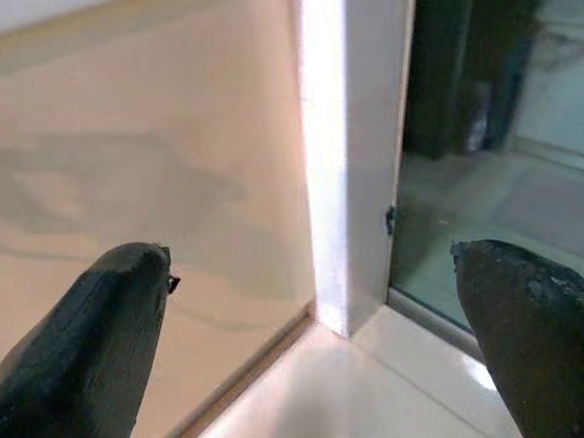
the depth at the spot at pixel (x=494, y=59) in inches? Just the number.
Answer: 35.5
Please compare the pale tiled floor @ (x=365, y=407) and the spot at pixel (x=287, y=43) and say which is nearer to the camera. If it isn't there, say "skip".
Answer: spot at pixel (x=287, y=43)
